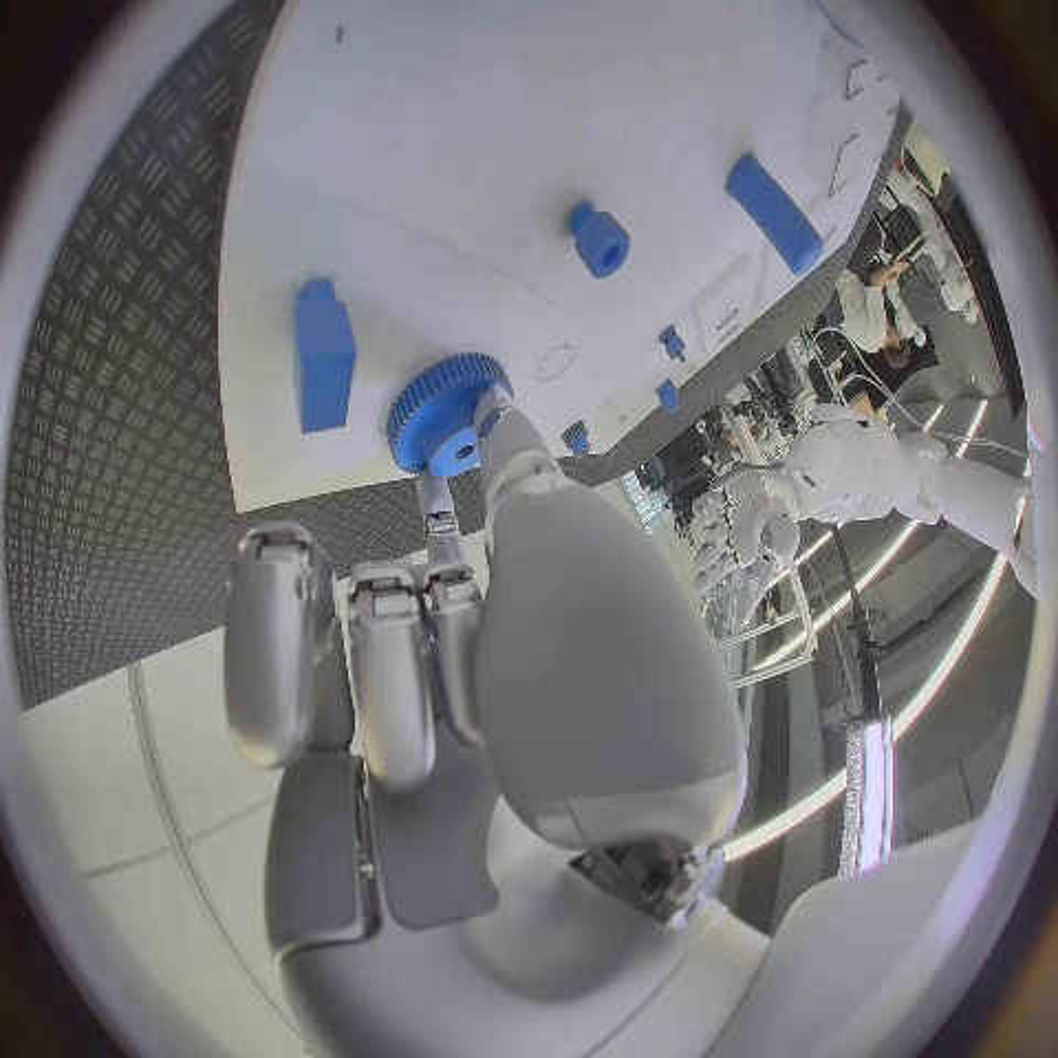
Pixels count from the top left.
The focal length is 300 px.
Question: What's farther from the viewpoint: the blue toothed gear at (430, 419) or the blue block at (325, 347)?
Answer: I'd go with the blue toothed gear.

Question: how far apart the blue toothed gear at (430, 419) and the blue block at (325, 347)
Measure in mm.
Answer: They're about 68 mm apart.

Question: Could you tell me how long the blue block at (325, 347) is in the real world? Measure in mm.
Answer: It measures roughly 31 mm.

